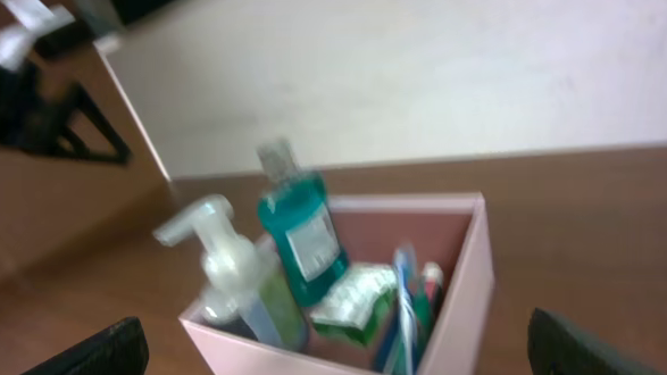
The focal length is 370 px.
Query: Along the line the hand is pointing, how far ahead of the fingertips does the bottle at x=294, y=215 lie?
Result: 9.5 in
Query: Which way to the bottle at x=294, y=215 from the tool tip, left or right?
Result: Left
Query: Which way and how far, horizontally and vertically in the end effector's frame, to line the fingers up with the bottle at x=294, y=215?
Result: Left 1.1 in, then down 3.4 in
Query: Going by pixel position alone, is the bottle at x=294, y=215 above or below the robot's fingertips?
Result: Above
